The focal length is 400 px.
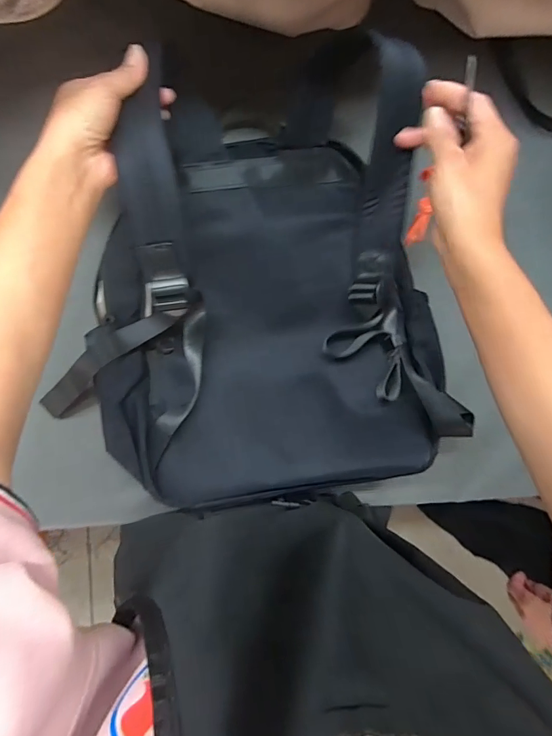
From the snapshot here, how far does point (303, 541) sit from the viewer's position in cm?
31.0

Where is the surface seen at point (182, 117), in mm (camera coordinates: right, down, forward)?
(-94, -251, 353)

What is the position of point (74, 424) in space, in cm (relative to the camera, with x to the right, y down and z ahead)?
(-23.3, 6.1, 44.3)

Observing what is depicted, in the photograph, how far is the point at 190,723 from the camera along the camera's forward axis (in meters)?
0.181

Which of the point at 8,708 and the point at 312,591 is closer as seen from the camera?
the point at 8,708

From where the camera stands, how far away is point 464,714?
166 mm

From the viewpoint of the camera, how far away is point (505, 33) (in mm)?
428

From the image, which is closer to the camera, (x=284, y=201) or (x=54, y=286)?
(x=54, y=286)

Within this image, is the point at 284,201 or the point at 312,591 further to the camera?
the point at 284,201

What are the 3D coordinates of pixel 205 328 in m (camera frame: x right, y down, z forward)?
(-0.072, -0.042, 0.384)

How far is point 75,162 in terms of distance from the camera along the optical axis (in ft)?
0.785

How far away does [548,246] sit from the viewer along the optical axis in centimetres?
57.9

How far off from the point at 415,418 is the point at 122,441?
278 mm

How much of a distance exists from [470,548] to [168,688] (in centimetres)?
95.6

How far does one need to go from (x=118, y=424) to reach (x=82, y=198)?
0.685 ft

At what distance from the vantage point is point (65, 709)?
0.585ft

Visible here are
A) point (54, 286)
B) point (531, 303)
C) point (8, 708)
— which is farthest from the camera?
point (531, 303)

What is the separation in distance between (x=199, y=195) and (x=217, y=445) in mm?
240

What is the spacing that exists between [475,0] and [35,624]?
62.6 cm

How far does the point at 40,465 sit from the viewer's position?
0.415 m

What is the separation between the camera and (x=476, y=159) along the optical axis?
278 mm

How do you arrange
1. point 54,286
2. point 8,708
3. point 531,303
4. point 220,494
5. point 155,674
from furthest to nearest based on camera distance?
point 220,494 > point 531,303 > point 54,286 > point 155,674 > point 8,708
